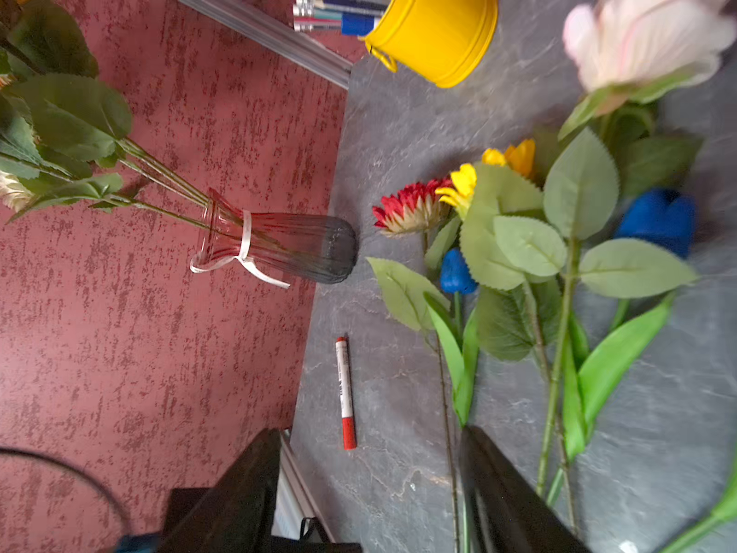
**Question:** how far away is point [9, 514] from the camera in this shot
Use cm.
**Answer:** 46.0 cm.

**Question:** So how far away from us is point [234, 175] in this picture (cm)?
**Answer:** 56.6 cm.

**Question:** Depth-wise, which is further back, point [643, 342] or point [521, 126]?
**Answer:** Point [521, 126].

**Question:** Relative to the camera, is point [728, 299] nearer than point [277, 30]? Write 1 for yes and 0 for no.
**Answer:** 1

